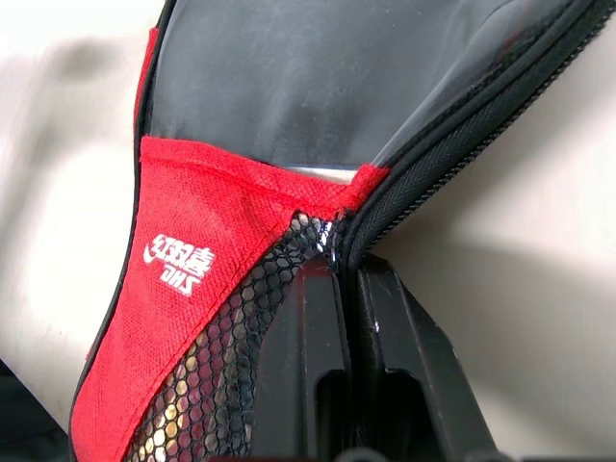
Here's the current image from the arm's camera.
point (x=585, y=330) z-depth (centimetres) ... 8
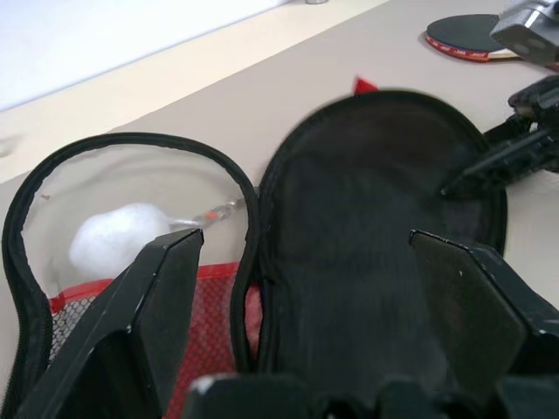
point (x=302, y=319) z-depth (centimetres) ... 20
